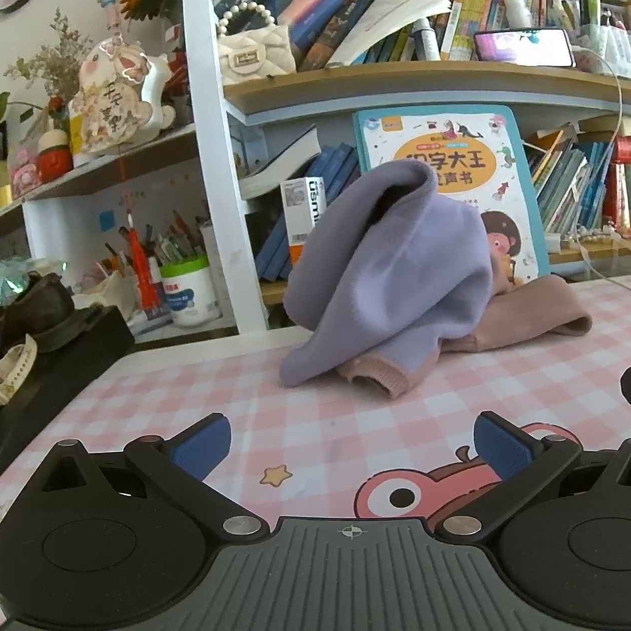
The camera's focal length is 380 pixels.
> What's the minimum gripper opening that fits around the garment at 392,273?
18.4 cm
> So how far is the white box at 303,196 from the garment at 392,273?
21.9 cm
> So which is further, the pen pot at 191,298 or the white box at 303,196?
The pen pot
